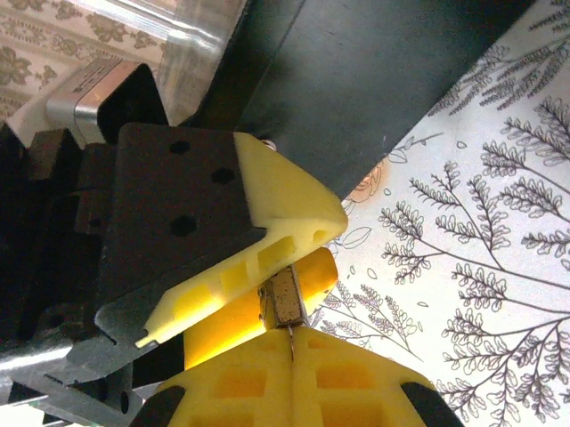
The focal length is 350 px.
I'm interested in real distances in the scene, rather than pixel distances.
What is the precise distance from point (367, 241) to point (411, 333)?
0.045m

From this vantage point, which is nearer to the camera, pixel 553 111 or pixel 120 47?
pixel 553 111

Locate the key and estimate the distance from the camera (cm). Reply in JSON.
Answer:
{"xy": [291, 340], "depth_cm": 8.2}

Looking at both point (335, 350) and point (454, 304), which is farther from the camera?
point (454, 304)

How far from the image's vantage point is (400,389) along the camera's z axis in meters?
0.061

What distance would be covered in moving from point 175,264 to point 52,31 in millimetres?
784

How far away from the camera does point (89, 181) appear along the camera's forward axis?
0.087m

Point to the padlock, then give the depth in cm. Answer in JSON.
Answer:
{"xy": [283, 299], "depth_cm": 9.1}

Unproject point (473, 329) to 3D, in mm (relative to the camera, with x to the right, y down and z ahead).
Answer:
(60, 37, 111)

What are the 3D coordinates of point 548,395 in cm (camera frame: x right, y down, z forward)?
(6.9, 4.8, 9.1)

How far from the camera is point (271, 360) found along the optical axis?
72 mm

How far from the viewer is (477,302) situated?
0.111 meters

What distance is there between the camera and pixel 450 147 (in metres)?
0.130

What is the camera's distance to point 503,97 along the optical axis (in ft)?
0.379

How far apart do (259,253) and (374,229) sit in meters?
0.089

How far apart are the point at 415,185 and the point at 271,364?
0.327 feet

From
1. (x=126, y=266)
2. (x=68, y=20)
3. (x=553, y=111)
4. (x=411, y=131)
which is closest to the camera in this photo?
(x=126, y=266)

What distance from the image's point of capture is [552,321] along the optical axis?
3.65 inches

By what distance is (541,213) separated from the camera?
100 mm
